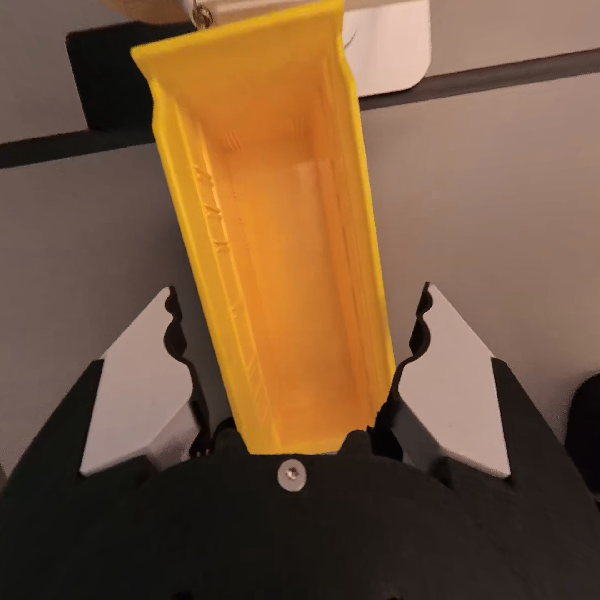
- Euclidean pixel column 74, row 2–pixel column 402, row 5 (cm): 34.9
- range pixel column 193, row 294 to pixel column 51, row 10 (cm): 33.5
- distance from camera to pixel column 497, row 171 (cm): 29.8
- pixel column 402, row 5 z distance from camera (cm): 26.6
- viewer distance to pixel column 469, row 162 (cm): 29.7
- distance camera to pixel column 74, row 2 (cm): 26.9
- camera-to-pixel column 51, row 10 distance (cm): 27.1
